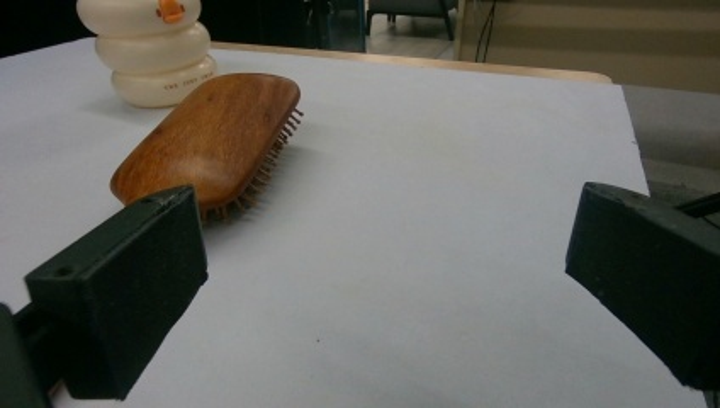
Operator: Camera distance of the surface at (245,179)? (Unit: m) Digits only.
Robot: 0.198
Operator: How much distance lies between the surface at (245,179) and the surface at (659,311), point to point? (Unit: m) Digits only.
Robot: 0.178
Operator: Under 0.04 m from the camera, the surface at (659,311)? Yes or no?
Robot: No
